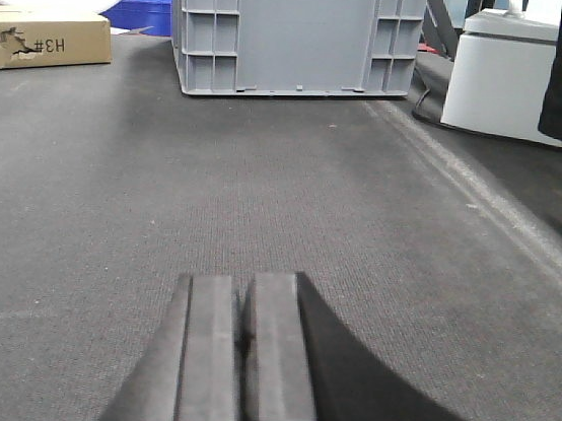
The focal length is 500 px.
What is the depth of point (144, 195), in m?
0.487
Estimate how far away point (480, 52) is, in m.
0.656
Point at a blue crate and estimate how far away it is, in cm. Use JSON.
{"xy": [146, 7], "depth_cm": 154.6}
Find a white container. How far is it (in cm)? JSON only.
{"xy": [506, 53], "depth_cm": 64.2}
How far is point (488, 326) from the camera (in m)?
0.334
